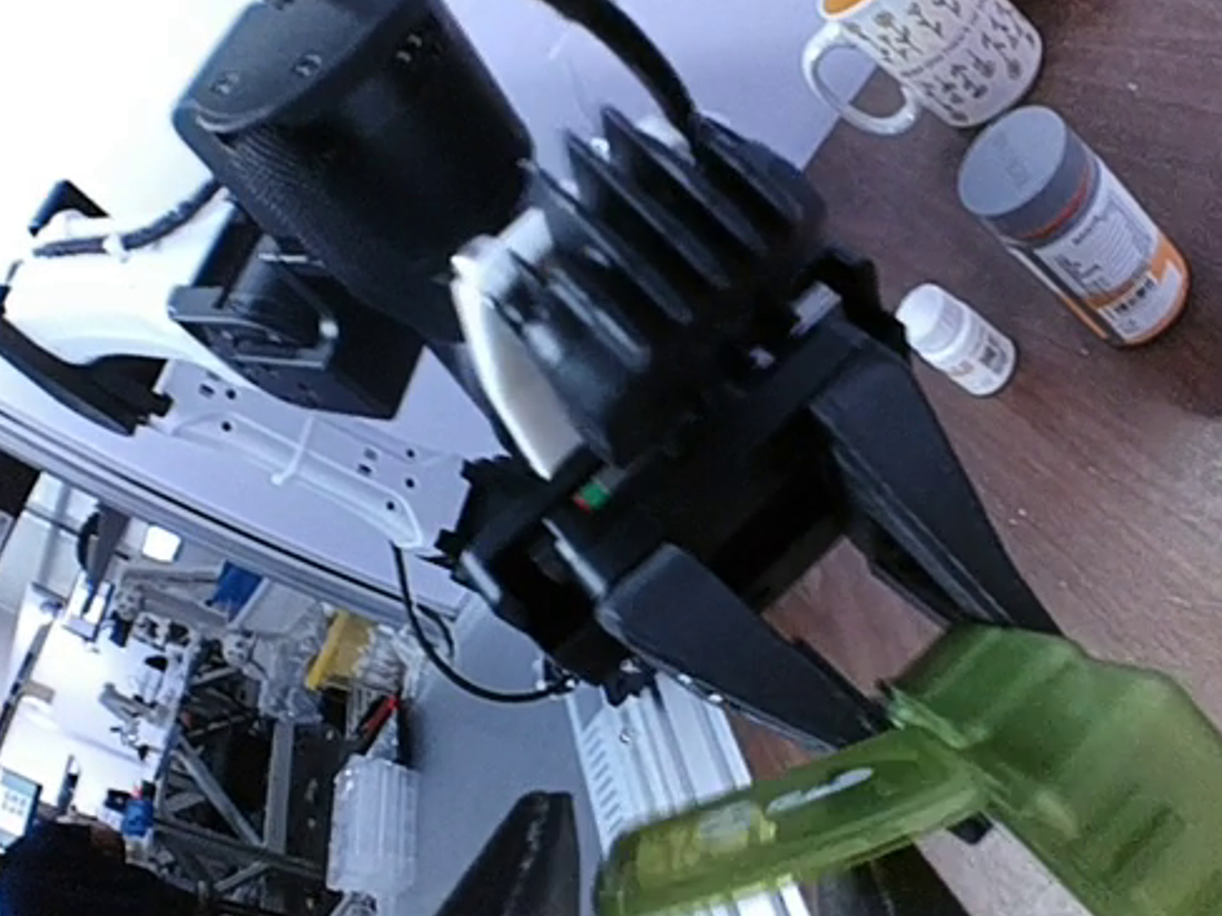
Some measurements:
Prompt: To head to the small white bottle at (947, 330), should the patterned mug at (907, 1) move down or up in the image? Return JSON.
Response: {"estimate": "down"}

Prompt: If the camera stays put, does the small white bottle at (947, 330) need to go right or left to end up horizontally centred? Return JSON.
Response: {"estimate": "left"}

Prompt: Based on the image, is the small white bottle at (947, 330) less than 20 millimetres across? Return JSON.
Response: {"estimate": false}

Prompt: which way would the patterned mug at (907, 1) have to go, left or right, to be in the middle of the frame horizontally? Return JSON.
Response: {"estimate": "left"}

